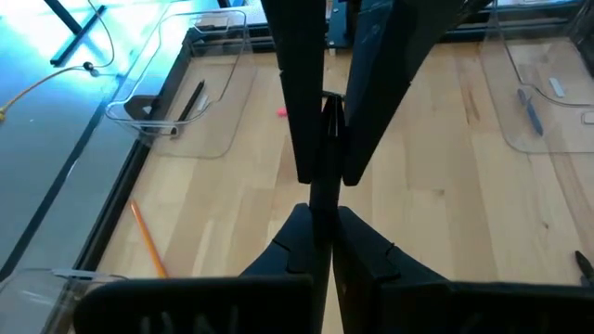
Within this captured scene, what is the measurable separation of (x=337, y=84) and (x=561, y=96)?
13.66 inches

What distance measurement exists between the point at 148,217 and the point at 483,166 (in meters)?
0.497

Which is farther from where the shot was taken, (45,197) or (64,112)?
(64,112)

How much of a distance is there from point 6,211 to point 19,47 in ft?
5.655

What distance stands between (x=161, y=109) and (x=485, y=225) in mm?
568

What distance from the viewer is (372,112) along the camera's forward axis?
0.084 m

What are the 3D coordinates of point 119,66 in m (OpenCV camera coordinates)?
(-1.326, -0.762, 2.188)

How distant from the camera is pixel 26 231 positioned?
5.005 ft

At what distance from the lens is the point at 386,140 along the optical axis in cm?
46.5

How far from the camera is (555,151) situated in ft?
1.343

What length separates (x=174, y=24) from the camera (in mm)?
647

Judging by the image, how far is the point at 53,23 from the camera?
2678mm

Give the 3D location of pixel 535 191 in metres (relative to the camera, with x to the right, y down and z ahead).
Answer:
(0.306, 0.028, 0.386)

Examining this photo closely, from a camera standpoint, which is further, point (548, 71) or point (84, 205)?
point (84, 205)

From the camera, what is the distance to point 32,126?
6.432ft

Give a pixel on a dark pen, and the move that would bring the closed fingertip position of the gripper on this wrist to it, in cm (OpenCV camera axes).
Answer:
(189, 102), offset (-22.1, -14.9, 46.5)

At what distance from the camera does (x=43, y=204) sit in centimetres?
160.0

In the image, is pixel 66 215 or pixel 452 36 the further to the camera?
pixel 66 215
